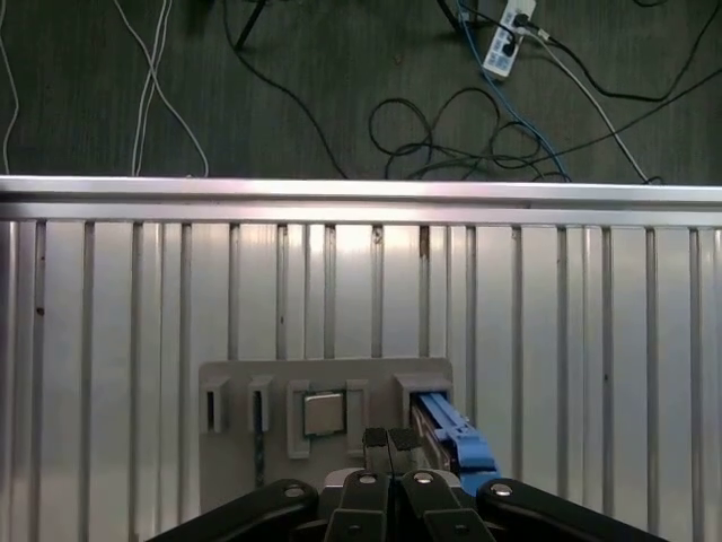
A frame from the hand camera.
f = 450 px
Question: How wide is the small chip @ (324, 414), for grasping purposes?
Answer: 1.2 in.

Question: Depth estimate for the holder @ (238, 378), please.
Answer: 14.2 in.

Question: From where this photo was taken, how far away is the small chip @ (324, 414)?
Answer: 14.0 in.

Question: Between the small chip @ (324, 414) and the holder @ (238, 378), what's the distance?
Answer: 3.0 in.

